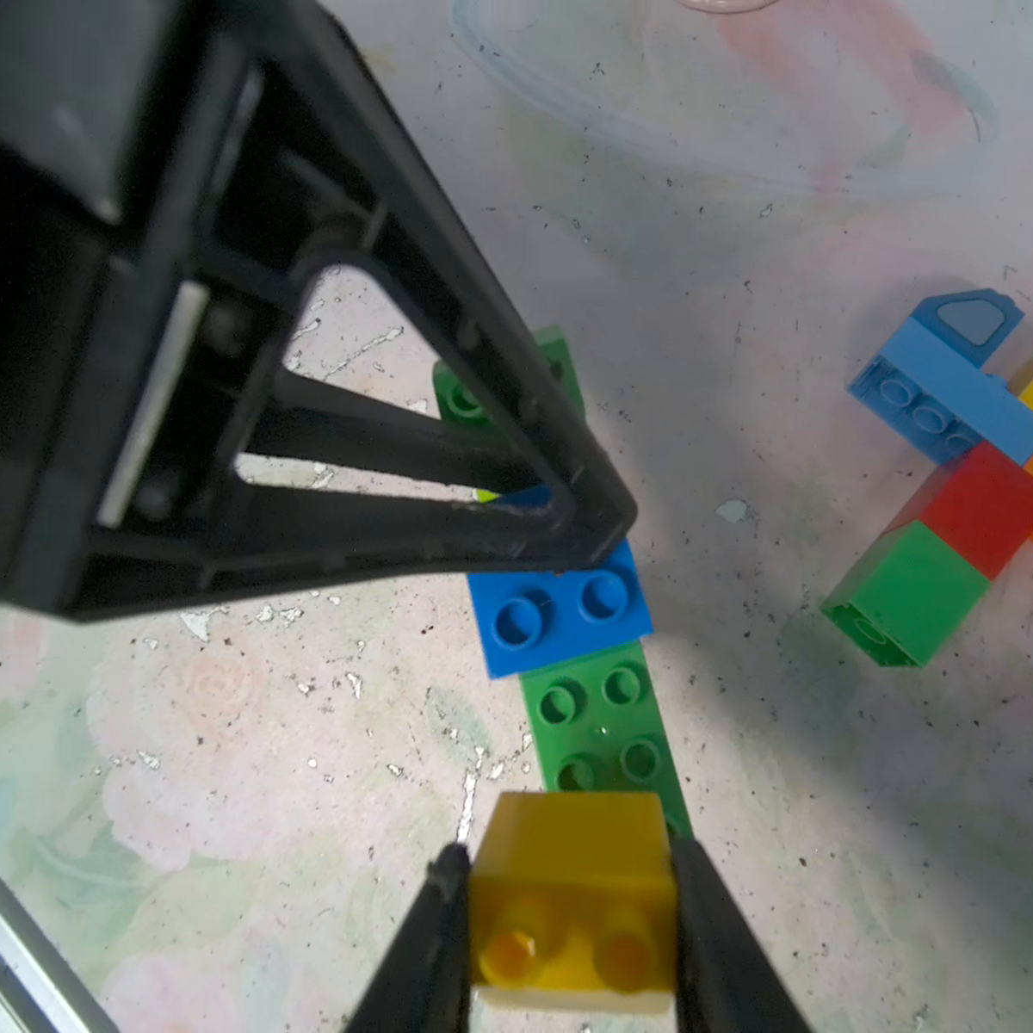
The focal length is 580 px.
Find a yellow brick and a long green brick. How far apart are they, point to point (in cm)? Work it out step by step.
Yellow brick: pixel (569, 880), depth: about 8.3 cm
Long green brick: pixel (591, 704), depth: about 12.1 cm
Gap across the image: about 1.4 cm
Depth gap = 12.1 - 8.3 = 3.8 cm
Distance = sqrt(gap across the image^2 + depth gap^2) = sqrt(1.4^2 + 3.8^2) = 4.0 cm
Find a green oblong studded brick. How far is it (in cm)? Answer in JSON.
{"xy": [907, 593], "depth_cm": 20.6}
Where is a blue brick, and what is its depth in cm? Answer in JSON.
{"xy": [919, 385], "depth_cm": 22.3}
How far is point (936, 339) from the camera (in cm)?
22.4
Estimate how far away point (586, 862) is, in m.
0.087
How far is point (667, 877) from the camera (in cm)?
8.4
